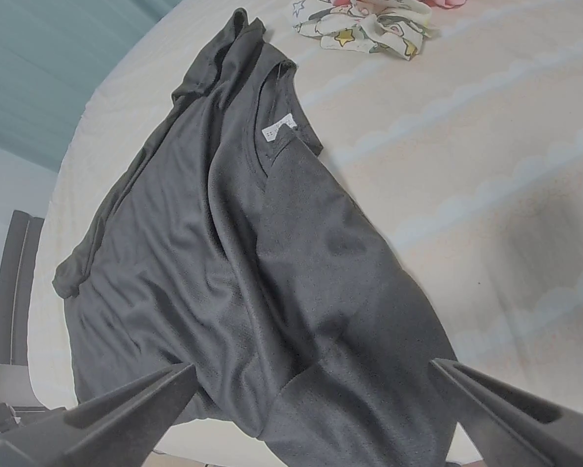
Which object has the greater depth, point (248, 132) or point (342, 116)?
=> Point (248, 132)
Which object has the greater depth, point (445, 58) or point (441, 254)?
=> Point (445, 58)
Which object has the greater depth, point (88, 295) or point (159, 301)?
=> Point (88, 295)
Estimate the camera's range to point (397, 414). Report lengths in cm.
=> 11.0 cm
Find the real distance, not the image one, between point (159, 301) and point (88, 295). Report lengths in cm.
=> 22.2 cm
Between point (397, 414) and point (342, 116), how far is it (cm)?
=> 21.5 cm
